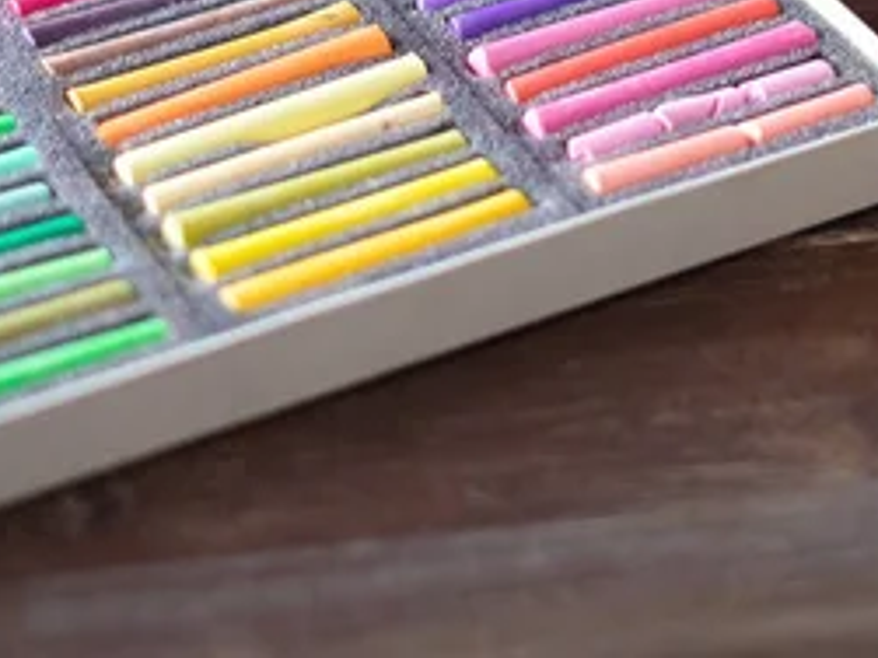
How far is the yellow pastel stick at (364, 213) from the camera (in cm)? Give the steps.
Edges: (194, 268), (495, 169)
Physical size ≈ 5.9 cm
Apparent size = √((495 - 194)² + (268 - 169)²) = 317 px
Focal length ≈ 5780 px
Distance = focal length × physical size / apparent size = 5780 × 5.9 / 317 = 107.6 cm
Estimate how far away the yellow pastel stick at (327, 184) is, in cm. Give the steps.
Edges: (166, 238), (462, 135)
Physical size ≈ 5.9 cm
Apparent size = √((462 - 166)² + (238 - 135)²) = 313 px
Distance = focal length × physical size / apparent size = 5780 × 5.9 / 313 = 109.0 cm
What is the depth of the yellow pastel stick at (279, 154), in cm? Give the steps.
Edges: (143, 205), (445, 106)
Physical size ≈ 6.1 cm
Apparent size = √((445 - 143)² + (205 - 106)²) = 318 px
Distance = focal length × physical size / apparent size = 5780 × 6.1 / 318 = 110.9 cm
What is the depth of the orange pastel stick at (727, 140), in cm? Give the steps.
Edges: (585, 186), (874, 96)
Physical size ≈ 5.7 cm
Apparent size = √((874 - 585)² + (186 - 96)²) = 303 px
Distance = focal length × physical size / apparent size = 5780 × 5.7 / 303 = 108.7 cm
